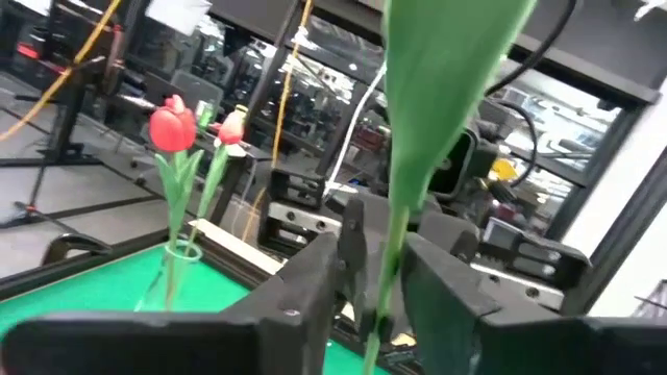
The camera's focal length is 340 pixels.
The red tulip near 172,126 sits 289 mm from the gripper's fingertips.
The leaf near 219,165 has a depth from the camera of 451 mm.
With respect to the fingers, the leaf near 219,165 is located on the left.
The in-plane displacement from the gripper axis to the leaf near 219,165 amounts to 168 mm to the left and 66 mm down.
